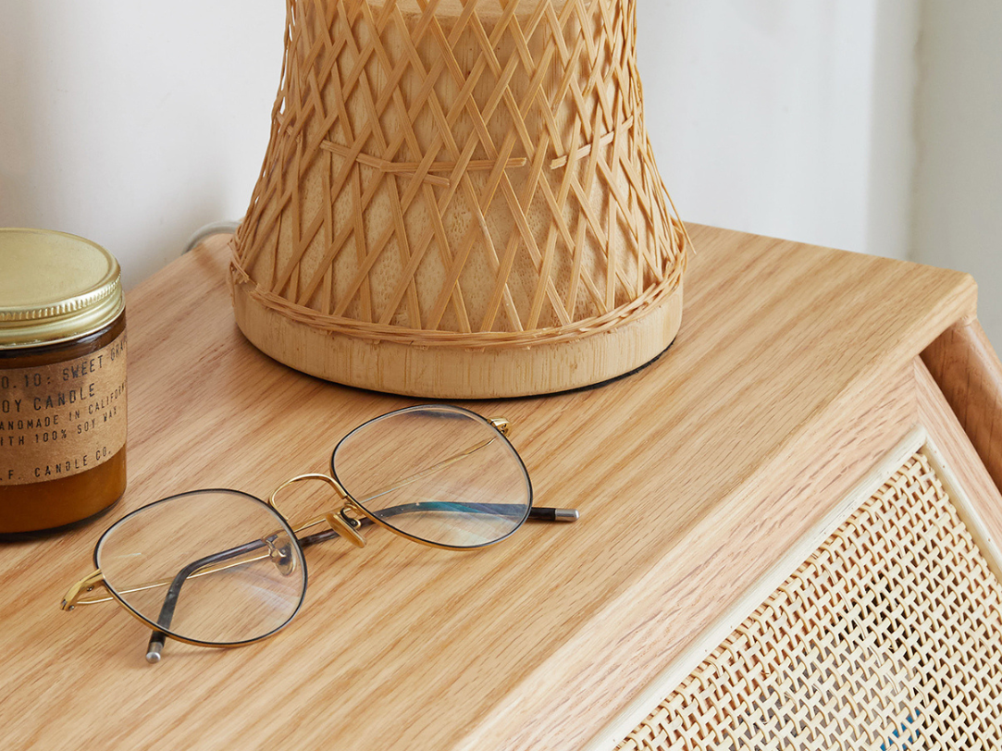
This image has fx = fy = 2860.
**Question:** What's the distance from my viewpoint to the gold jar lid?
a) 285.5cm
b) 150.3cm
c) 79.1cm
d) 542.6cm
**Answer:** c)

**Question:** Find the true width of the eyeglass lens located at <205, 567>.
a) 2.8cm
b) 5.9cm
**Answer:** b)

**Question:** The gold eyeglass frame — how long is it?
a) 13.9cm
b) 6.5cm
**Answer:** a)

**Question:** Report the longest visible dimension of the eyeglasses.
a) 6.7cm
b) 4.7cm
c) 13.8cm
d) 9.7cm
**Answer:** c)

